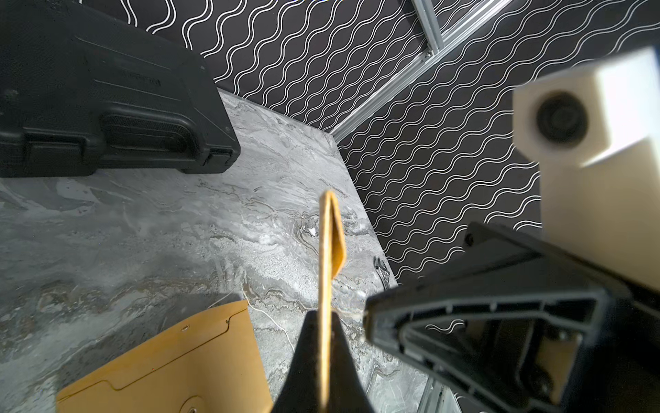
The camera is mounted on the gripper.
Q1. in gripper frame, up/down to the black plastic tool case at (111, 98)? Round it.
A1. 7 cm up.

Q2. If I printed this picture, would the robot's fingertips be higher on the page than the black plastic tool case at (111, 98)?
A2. No.

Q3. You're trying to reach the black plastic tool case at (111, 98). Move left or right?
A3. Left.

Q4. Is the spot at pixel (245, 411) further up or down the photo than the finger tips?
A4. Down.

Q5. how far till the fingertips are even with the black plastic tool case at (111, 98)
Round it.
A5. 19 cm.

